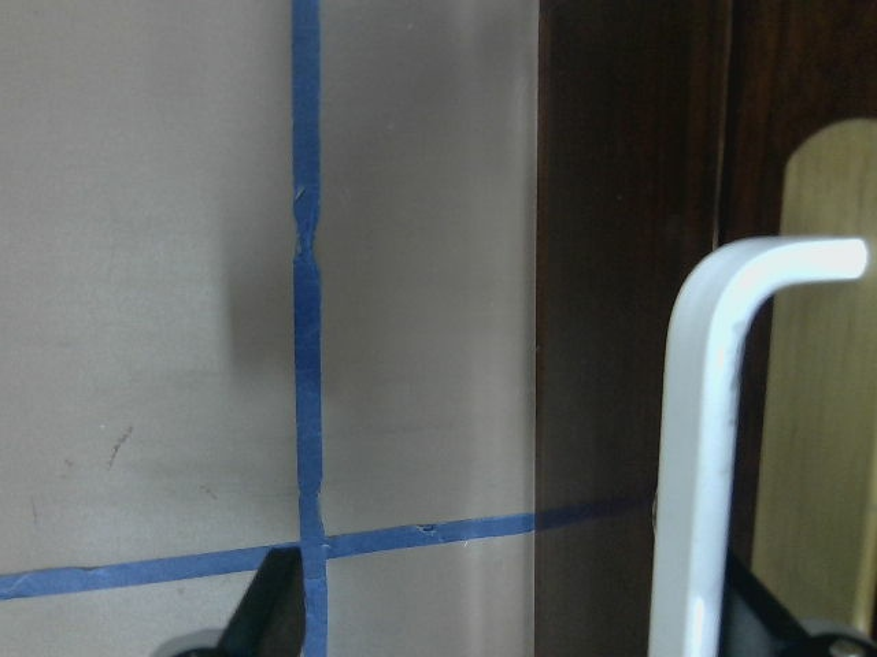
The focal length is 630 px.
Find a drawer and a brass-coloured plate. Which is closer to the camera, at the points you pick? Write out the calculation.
Drawer: pixel (624, 275), depth ~ 20.3 cm
Brass-coloured plate: pixel (824, 409), depth ~ 12.6 cm
Compare the depths: 12.6 < 20.3
Closer to the camera: brass-coloured plate
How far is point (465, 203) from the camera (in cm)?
25.8
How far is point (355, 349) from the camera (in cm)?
25.8
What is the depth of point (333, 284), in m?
0.251
